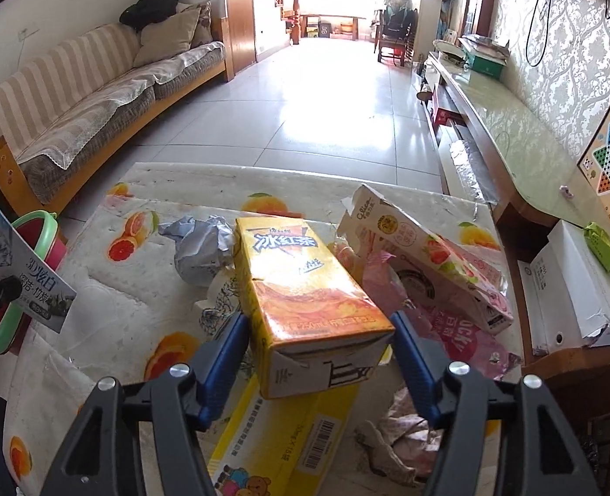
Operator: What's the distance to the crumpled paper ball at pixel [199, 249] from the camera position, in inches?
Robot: It's 7.1 in away.
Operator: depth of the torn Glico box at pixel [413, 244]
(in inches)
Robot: I'd say 6.9 in.
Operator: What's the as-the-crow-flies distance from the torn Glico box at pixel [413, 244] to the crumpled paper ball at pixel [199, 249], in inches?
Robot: I get 5.9 in.
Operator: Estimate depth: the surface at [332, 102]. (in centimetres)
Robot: Around 150.5 cm.
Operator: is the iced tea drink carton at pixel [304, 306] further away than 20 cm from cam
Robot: no
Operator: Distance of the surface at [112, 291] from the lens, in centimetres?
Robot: The depth is 22.3 cm.
